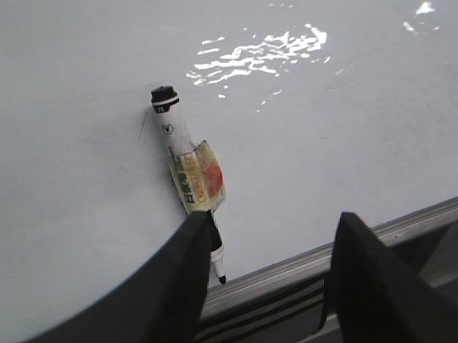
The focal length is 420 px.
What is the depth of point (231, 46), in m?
0.266
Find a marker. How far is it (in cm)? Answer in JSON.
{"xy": [197, 174], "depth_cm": 25.1}
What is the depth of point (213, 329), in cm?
43.9
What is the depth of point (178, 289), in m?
0.079
